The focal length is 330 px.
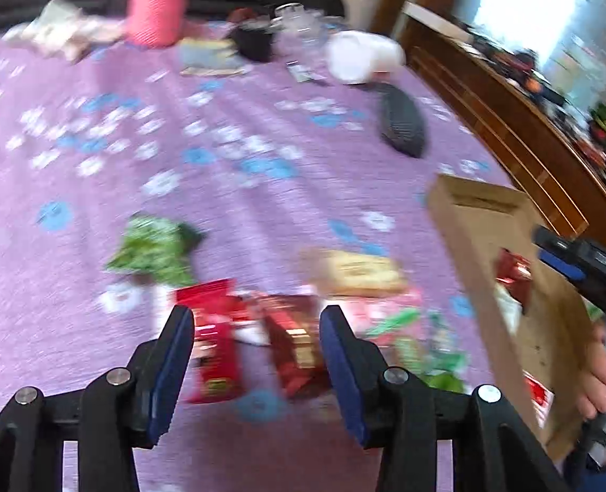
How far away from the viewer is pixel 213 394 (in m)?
0.154

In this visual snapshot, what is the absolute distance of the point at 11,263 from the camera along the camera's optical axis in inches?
5.93

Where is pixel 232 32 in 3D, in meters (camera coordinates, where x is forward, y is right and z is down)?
(0.407, -0.097, -0.322)

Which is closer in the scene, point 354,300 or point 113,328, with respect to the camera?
point 113,328

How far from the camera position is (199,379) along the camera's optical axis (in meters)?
0.151

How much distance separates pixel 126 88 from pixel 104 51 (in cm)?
12.1

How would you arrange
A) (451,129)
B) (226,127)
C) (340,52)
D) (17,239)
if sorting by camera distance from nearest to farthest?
1. (17,239)
2. (226,127)
3. (340,52)
4. (451,129)

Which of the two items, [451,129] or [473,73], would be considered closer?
[451,129]

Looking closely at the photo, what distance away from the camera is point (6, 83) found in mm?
237

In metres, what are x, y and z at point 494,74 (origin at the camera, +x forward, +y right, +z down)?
(0.852, 0.674, -0.553)

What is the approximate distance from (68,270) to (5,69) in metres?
0.366

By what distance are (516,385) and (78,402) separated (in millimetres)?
281

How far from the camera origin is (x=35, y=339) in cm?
13.5

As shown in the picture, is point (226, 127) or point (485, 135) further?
point (485, 135)

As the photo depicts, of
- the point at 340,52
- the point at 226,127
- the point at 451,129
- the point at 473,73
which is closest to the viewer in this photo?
the point at 226,127

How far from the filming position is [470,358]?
0.237m

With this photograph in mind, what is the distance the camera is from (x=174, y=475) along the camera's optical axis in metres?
0.128

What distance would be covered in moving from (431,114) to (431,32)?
0.928 metres

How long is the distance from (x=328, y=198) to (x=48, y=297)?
23.3 centimetres

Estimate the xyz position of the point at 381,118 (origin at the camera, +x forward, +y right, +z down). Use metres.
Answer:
(0.390, 0.105, -0.162)

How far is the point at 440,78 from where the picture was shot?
3.516 ft

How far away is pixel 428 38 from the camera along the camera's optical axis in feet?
3.582

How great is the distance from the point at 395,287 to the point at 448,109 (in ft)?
1.568
